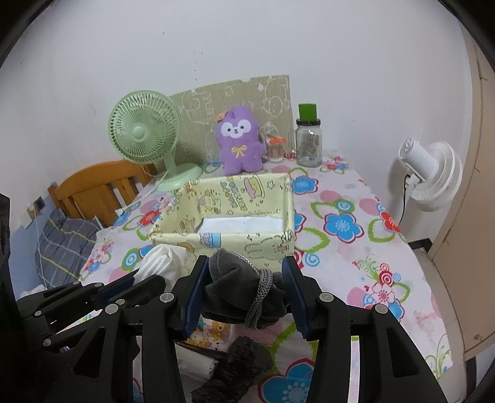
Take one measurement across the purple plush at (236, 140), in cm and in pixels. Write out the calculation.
Real size ≈ 12.6 cm
Endpoints: (217, 143), (258, 137)
Apparent size = √((258 − 217)² + (143 − 137)²) = 41 px
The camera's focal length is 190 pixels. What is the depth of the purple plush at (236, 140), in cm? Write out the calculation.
Distance from the camera = focal length × real size ÷ apparent size = 190 × 12.6 ÷ 41 = 58.4 cm
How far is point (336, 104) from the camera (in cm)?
53.3
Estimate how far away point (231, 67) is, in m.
0.488
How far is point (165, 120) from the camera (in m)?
0.419
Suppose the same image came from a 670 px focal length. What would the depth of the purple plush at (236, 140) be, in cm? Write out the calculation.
Distance from the camera = focal length × real size ÷ apparent size = 670 × 12.6 ÷ 41 = 205.9 cm
